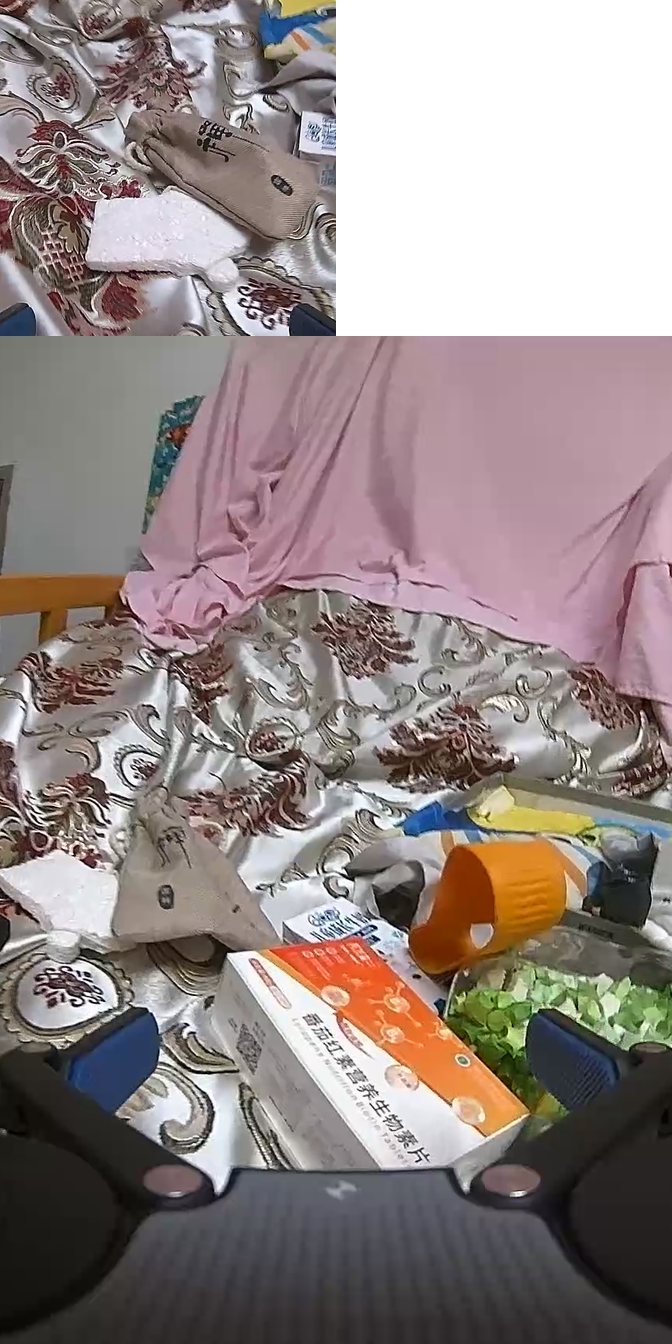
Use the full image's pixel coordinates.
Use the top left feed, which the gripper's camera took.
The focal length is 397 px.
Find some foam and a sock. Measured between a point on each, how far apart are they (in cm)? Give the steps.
Foam: at (164, 235), depth ≈ 23.6 cm
Sock: at (224, 173), depth ≈ 24.2 cm
Difference in the image plane ≈ 5.3 cm
Depth difference = 24.2 − 23.6 = 0.6 cm
Total distance = √(difference in the image plane² + depth difference²) = √(5.3² + 0.6²) = 5.3 cm
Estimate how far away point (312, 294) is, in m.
0.21
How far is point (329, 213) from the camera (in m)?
0.26
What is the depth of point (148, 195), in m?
0.27
